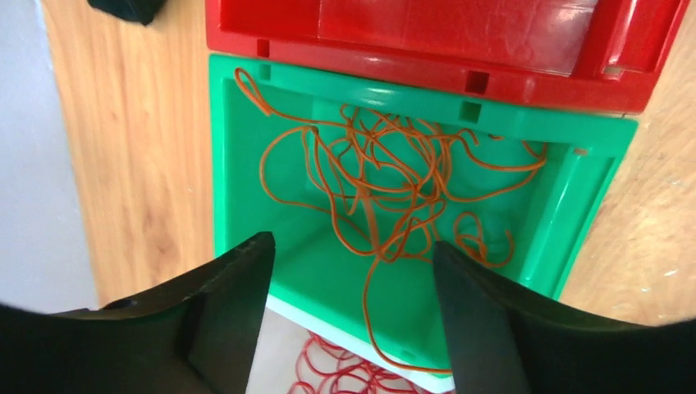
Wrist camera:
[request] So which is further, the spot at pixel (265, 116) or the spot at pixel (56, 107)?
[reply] the spot at pixel (56, 107)
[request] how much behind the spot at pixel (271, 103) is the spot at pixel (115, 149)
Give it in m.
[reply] ~0.171 metres
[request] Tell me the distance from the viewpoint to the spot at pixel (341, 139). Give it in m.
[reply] ~0.229 metres
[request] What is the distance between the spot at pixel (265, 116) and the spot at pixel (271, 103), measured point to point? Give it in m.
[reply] ~0.008 metres
